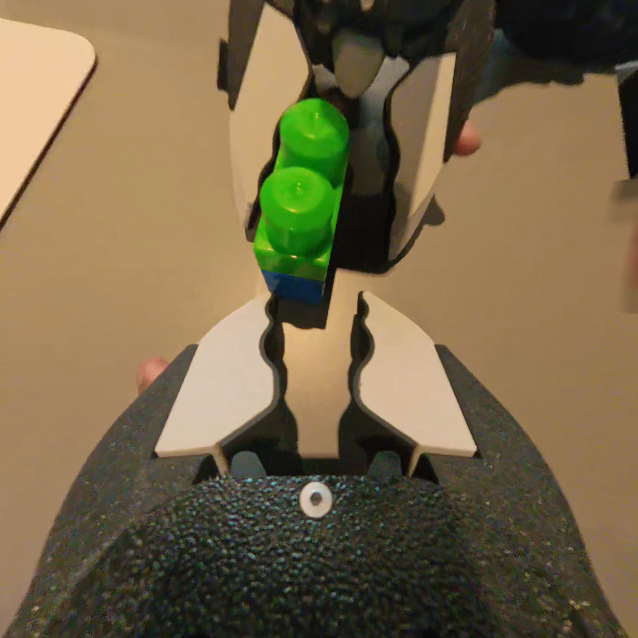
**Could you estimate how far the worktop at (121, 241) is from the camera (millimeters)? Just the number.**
168

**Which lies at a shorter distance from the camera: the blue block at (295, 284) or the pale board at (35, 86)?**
blue block

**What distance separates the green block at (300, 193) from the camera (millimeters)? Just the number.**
92

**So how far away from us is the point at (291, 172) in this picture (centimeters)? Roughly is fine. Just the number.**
9

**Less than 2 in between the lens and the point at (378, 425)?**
no

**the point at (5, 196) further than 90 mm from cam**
yes

